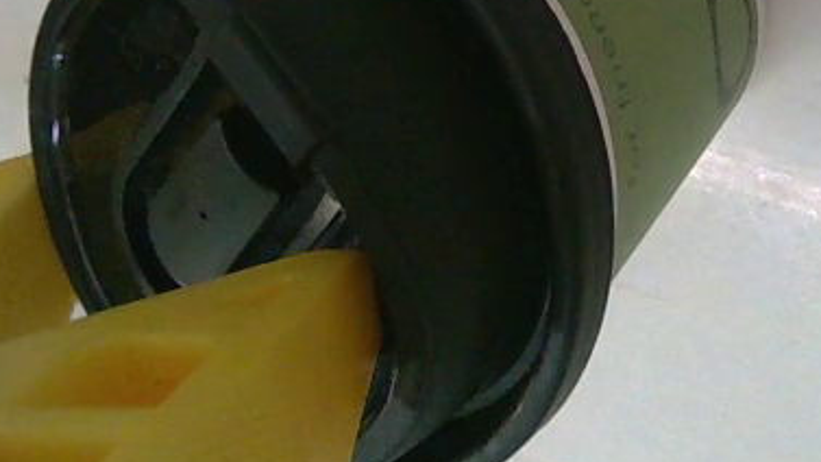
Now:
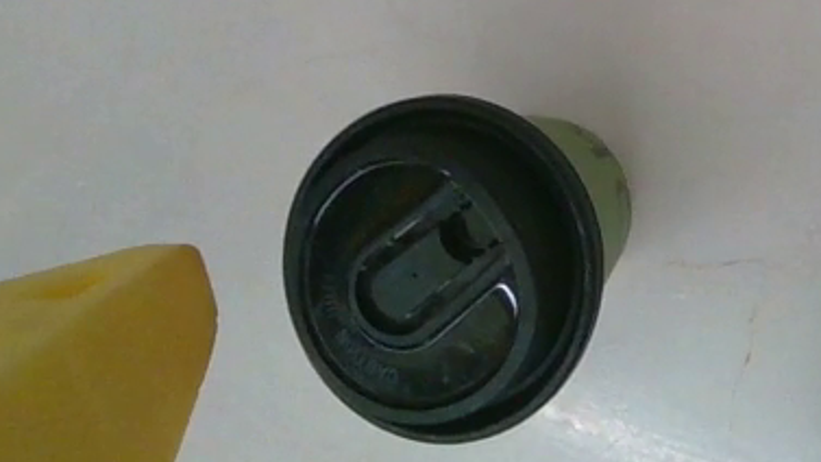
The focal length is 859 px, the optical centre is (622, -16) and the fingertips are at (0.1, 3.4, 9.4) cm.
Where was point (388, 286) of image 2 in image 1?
[168, 231]
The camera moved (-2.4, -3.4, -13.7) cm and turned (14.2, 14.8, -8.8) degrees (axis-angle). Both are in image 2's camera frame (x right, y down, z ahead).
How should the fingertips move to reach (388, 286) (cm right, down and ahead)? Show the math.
In image 1: (168, 231)
Lens distortion: small
Without the rotation = (168, 231) rotated by (-14.2, -14.8, 8.8) degrees = (-320, 451)
Shift in x = -320 − 388 = -708 px
Pixels from centre = -320 − 622 = -942 px
Depth = (focal length × move right − pixels from centre × move ahead) / shift = (859 × (-2.4) − (-942) × (-13.7)) / (-708) = (-2061.6 − 12905.4) / (-708) = -14967 / (-708) = 21.1 cm
Right of the camera = (x − centre x) × depth / focal length = (388 − 622) × 21.1 / 859 = -5.7 cm
Down from the camera = (y − centre y) × depth / focal length = (286 − (-16)) × 21.1 / 859 = 7.4 cm
Offset = (right, down, depth) − fingertips = (-5.7, 7.4, 21.1) − (0.1, 3.4, 9.4) = (-5.8, 4.0, 11.7) cm
Between the fingers? no
